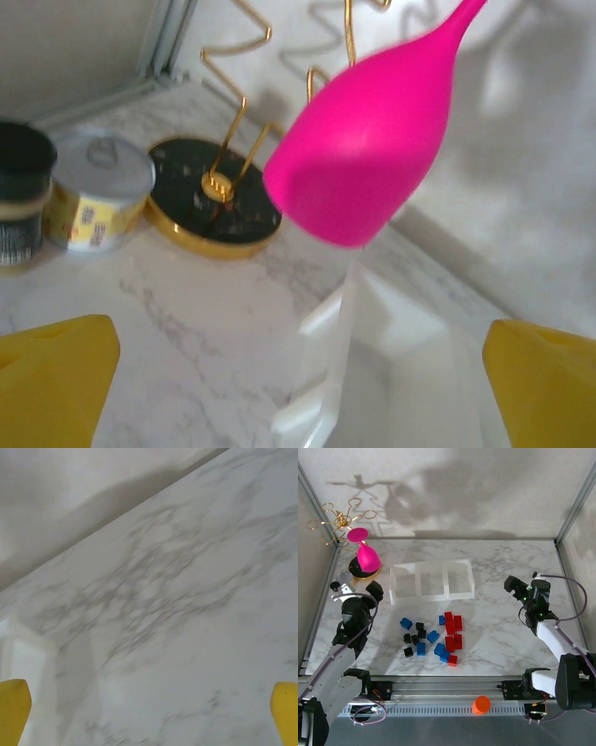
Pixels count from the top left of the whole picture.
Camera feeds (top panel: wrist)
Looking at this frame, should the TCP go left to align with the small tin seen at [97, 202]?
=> Yes
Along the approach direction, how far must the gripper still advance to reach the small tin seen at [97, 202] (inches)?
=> 5.9 inches
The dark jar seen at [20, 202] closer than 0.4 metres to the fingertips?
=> Yes
